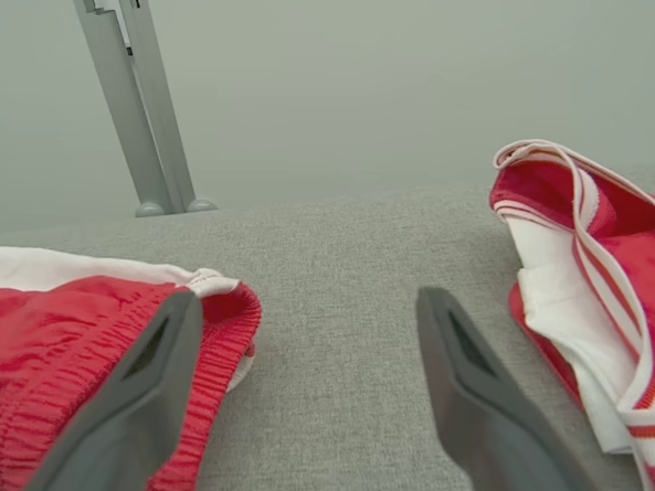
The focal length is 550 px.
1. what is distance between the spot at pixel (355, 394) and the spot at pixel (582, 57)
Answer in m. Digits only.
0.536
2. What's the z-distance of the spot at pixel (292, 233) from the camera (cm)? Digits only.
33.2
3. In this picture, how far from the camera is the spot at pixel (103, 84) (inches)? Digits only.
23.9
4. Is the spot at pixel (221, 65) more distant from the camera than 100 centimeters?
no
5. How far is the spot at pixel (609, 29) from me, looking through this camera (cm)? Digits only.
58.9
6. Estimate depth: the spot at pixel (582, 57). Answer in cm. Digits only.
60.4
